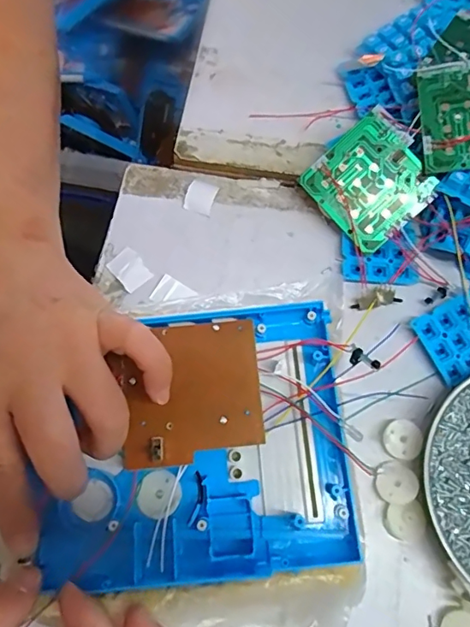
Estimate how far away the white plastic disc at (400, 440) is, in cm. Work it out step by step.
Edge pixels: (402, 418), (402, 461)
Actual size ≈ 2.6 cm
Size in the image = 461 - 418 = 43 px
Focal length ≈ 510 px
Depth = focal length · actual size / size in the image = 510 · 2.6 / 43 = 30.8 cm
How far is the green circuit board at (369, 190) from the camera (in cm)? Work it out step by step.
Edge pixels: (322, 212), (411, 135)
Actual size ≈ 8.0 cm
Size in the image = √((411 - 322)² + (212 - 135)²) = 118 px
Depth = focal length · actual size / size in the image = 510 · 8.0 / 118 = 34.6 cm
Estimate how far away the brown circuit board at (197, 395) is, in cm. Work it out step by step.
Edge pixels: (110, 368), (256, 347)
Actual size ≈ 8.0 cm
Size in the image = √((256 - 110)² + (368 - 347)²) = 148 px
Depth = focal length · actual size / size in the image = 510 · 8.0 / 148 = 27.6 cm
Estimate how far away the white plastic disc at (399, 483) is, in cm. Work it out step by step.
Edge pixels: (373, 483), (419, 483)
Actual size ≈ 2.6 cm
Size in the image = 419 - 373 = 46 px
Depth = focal length · actual size / size in the image = 510 · 2.6 / 46 = 28.8 cm
